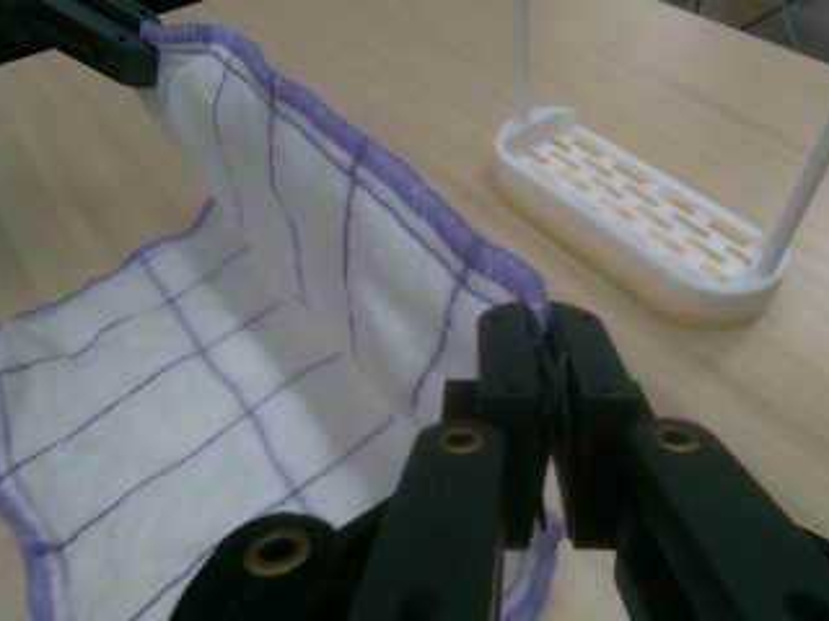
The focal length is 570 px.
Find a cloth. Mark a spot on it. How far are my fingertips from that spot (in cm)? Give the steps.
Where the fingertips would meet: at (525, 343), depth: about 11.2 cm
Cloth: at (213, 394), depth: about 24.2 cm
Ahead = object depth - fingertip depth = 24.2 - 11.2 = 13.0 cm
Right of the fingertips: about -12.4 cm
Down from the fingertips: about 3.0 cm
Total distance = sqrt(ahead^2 + right^2 + down^2) = sqrt(13.0^2 + (-12.4)^2 + 3.0^2) = 18.2 cm
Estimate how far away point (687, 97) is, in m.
0.376
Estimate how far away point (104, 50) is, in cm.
21.3
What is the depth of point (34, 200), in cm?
32.9
